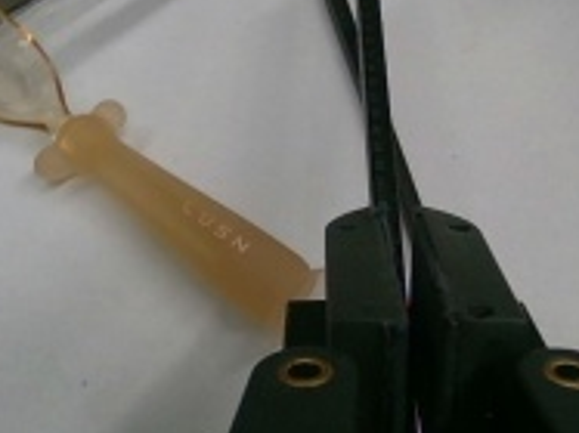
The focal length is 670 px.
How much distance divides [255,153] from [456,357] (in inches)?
4.77

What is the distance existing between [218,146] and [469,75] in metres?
0.09

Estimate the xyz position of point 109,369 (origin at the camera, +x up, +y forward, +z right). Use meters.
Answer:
(-0.034, 0.151, -0.039)

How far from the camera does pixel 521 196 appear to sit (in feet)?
0.61

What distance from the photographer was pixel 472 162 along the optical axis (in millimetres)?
192

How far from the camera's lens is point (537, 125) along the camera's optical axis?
20.3cm

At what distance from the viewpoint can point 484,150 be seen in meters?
0.20

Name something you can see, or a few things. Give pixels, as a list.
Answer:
- black chopstick (366, 38)

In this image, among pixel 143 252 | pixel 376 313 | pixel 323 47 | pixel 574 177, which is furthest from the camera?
pixel 323 47

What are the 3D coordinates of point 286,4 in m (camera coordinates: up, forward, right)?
(0.071, 0.225, -0.001)

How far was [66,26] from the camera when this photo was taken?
210 mm

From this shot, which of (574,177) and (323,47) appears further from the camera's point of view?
(323,47)

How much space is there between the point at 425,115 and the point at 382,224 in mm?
111

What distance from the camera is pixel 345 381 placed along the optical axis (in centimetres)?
6.8

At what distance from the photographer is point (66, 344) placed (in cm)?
15.3

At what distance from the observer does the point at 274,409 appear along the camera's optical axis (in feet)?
0.21

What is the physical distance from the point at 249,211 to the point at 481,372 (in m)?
0.11

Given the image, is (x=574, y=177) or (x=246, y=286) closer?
(x=246, y=286)
